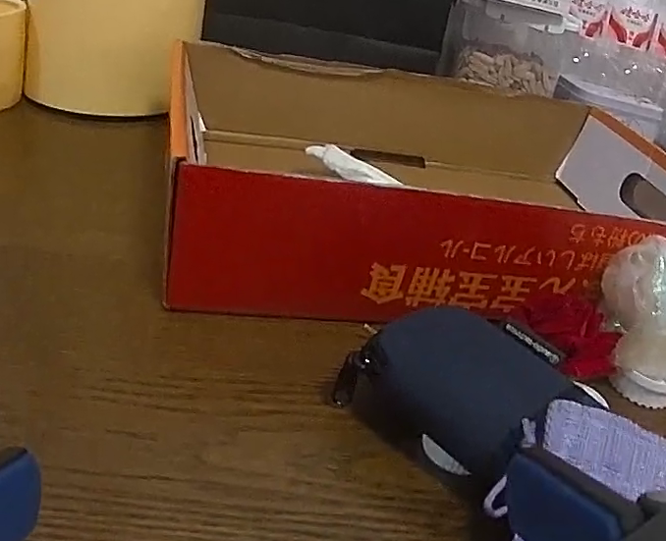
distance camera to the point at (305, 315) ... 33.3 cm
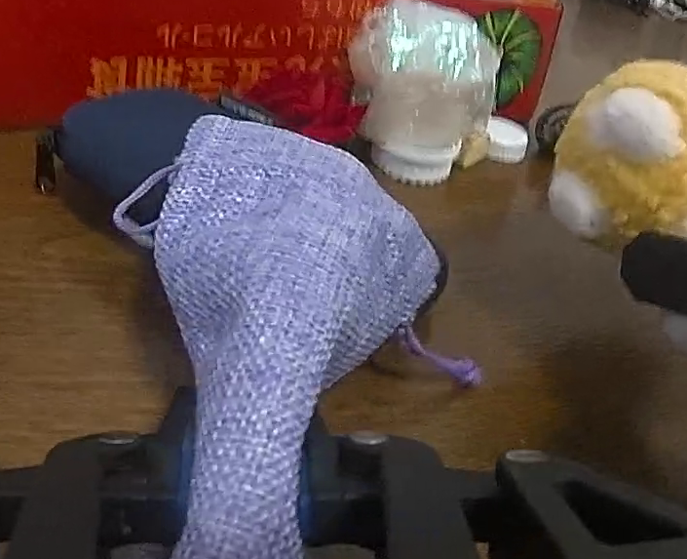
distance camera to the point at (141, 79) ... 30.4 cm
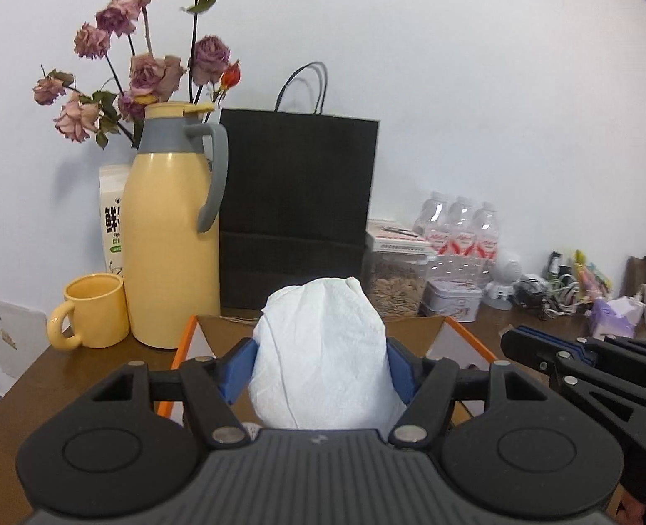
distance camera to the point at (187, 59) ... 47.7 cm
